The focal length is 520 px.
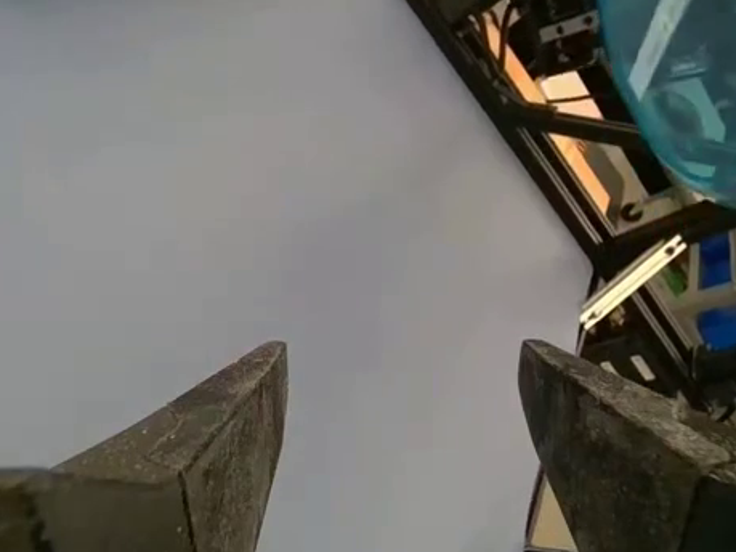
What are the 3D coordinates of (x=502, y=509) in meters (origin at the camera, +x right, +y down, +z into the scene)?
(0.106, 0.184, 0.408)

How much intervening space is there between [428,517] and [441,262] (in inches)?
8.31

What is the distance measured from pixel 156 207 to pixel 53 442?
0.451 feet

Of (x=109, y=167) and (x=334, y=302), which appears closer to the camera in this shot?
(x=109, y=167)

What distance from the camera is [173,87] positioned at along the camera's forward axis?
1.116 feet

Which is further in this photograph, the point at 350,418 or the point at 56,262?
the point at 350,418

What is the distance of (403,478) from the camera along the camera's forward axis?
355 mm

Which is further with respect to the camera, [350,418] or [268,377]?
[350,418]

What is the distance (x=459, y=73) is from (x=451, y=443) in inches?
16.68

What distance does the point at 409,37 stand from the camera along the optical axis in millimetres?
562

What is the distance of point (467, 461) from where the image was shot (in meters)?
0.40

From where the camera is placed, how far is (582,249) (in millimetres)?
669

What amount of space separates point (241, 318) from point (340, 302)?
8.1cm

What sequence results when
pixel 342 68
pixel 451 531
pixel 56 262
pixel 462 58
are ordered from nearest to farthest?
pixel 56 262 → pixel 451 531 → pixel 342 68 → pixel 462 58

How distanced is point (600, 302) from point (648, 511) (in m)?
0.60

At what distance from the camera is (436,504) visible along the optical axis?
366 millimetres

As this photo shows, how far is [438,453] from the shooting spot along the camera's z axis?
0.38 m

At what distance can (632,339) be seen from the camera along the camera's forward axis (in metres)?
0.71

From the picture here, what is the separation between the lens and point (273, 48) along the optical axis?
416mm

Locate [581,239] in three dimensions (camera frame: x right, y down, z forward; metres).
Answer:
(0.272, -0.046, 0.667)

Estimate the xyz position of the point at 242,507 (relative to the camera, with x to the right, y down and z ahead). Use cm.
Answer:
(-1.9, 3.5, 7.8)

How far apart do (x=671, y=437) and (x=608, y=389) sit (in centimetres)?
1.6

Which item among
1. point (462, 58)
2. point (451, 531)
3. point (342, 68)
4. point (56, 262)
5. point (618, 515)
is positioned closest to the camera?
point (618, 515)
